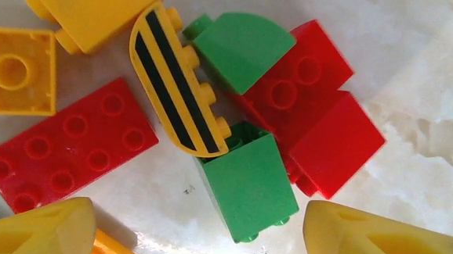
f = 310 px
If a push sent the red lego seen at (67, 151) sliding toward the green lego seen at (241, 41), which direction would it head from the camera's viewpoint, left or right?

right

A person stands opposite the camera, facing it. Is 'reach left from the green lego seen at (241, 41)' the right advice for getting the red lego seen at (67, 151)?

no

